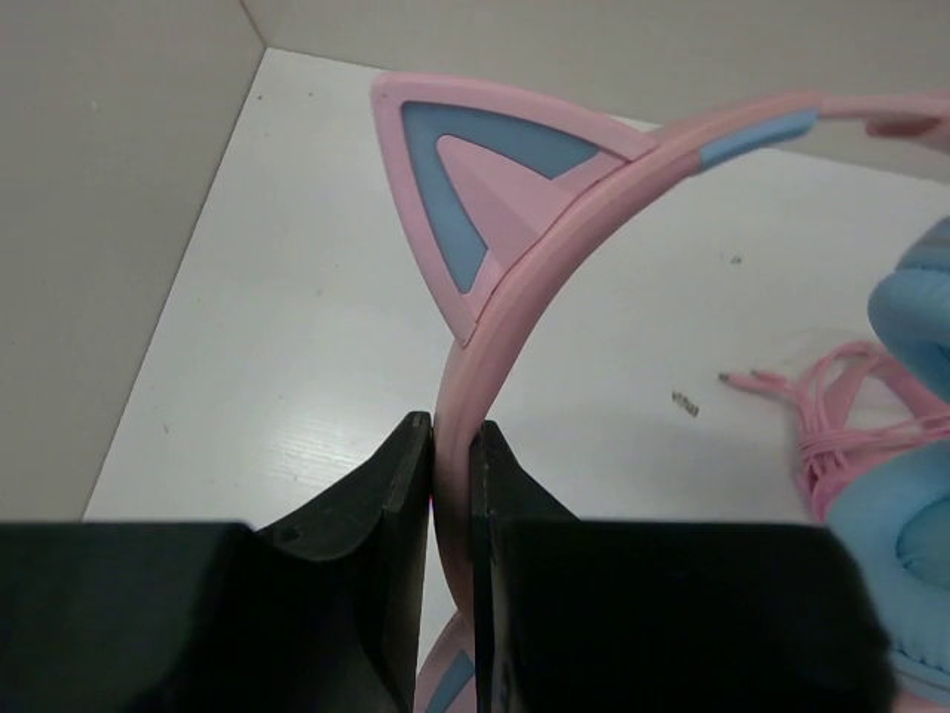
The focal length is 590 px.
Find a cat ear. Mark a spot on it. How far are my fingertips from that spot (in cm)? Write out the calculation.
Where the fingertips would meet: at (451, 427), depth ~ 14.9 cm
Cat ear: at (486, 159), depth ~ 11.0 cm
Ahead = object depth - fingertip depth = 11.0 - 14.9 = -3.9 cm
Right of the fingertips ~ 0.8 cm
Down from the fingertips ~ -5.5 cm
Distance = sqrt(ahead**2 + right**2 + down**2) = sqrt((-3.9)**2 + 0.8**2 + (-5.5)**2) = 6.8 cm
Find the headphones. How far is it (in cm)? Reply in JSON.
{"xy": [512, 178], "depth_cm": 11.1}
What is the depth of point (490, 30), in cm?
58.3
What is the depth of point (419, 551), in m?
0.120
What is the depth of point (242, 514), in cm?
55.3
